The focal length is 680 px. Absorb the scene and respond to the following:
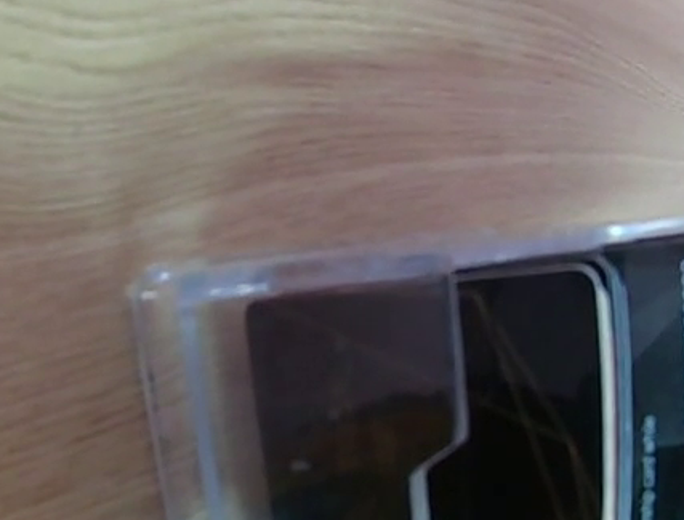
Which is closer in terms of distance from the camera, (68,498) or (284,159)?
(68,498)

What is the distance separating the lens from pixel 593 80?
0.756 feet

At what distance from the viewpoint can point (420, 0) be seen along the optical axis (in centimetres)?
15.7

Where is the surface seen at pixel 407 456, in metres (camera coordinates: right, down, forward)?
(0.009, 0.027, 0.089)

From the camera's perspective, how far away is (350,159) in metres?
0.135

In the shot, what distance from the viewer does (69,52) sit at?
94 millimetres

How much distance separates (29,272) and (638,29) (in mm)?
291

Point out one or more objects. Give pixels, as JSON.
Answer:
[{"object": "clear plastic slotted rack", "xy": [186, 431]}]

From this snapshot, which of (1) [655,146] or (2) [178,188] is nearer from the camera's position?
(2) [178,188]

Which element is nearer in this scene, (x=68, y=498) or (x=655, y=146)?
(x=68, y=498)

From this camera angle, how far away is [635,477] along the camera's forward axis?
0.332 feet

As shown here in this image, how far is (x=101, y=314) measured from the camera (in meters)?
0.095

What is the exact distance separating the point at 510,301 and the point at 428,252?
61 millimetres

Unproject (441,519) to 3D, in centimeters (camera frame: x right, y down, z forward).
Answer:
(1.4, 3.6, 8.9)

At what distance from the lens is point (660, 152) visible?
28.2 centimetres

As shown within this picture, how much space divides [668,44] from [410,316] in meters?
0.313

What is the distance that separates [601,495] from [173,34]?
99 millimetres

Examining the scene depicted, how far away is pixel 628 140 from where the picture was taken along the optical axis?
25.1 centimetres
